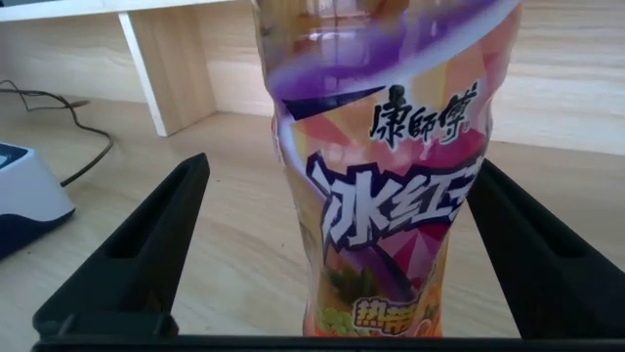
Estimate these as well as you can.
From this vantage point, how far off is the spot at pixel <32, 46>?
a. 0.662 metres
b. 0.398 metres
a. 0.662 metres
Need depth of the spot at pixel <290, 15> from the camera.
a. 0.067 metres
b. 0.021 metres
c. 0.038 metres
a. 0.067 metres
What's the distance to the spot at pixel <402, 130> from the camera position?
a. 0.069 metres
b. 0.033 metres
a. 0.069 metres
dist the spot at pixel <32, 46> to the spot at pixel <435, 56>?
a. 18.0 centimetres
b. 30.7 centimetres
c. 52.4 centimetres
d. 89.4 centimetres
d. 89.4 centimetres
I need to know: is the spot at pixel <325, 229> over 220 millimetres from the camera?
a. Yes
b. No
b. No
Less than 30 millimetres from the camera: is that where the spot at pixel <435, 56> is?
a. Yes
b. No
b. No
